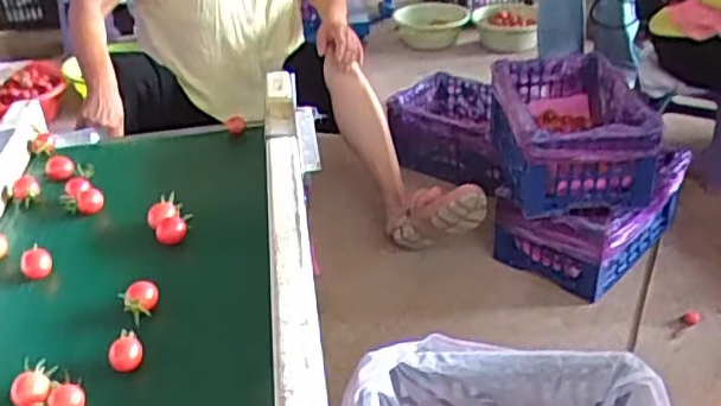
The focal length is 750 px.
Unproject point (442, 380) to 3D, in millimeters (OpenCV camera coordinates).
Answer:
(115, 246, 1043)

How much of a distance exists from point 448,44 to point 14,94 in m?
1.378

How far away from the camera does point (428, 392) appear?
1.057m

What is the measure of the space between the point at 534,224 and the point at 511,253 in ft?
0.367

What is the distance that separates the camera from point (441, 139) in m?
1.798

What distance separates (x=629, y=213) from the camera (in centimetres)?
138.9

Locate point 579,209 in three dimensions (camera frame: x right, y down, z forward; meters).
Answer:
(0.406, 0.012, 1.392)

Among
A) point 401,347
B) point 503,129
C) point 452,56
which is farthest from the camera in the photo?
point 452,56

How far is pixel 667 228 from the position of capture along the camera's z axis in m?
1.593

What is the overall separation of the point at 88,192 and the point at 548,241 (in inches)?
35.40

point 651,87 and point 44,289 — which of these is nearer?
point 44,289

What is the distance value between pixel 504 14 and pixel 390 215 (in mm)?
1116

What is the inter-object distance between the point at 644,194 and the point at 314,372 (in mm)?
1047

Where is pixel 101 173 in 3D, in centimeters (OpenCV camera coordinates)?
(-38.8, -4.4, 112.4)

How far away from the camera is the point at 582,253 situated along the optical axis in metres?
1.406

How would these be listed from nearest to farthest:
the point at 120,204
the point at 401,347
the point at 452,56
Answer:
1. the point at 401,347
2. the point at 120,204
3. the point at 452,56

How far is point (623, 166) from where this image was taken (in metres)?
1.334

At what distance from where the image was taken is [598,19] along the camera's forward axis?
1881 millimetres

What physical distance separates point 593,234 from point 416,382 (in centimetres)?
51.4

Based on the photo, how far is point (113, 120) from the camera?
1573 millimetres

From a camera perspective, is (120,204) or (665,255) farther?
(665,255)

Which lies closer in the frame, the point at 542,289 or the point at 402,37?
the point at 542,289

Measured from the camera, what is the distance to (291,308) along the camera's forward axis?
58.8 centimetres
